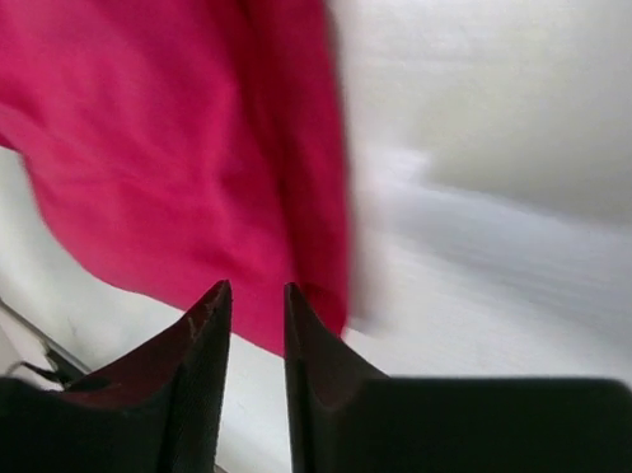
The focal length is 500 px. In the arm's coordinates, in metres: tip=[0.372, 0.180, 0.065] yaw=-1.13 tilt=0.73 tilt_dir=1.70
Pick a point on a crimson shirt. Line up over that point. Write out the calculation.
Crimson shirt: pixel (150, 117)
Where the gripper would land: (345, 221)
Error right in the picture: about -0.053 m
Error up in the picture: about 0.037 m
Picture right, in the arm's axes = (cos(yaw), sin(yaw)) = (cos(-1.13), sin(-1.13)) = (0.427, -0.904)
Picture up, in the arm's axes = (-sin(yaw), cos(yaw)) = (0.904, 0.427)
Move = error right * picture right + error up * picture up = -0.053 * (0.427, -0.904) + 0.037 * (0.904, 0.427) = (0.011, 0.064) m
Target = tip + move = (0.372, 0.180) + (0.011, 0.064) = (0.383, 0.244) m
Length of the move = sqrt(0.011^2 + 0.064^2) = 0.065 m
Lined up to begin with (within 0.02 m)? 0.065 >= 0.02, so no
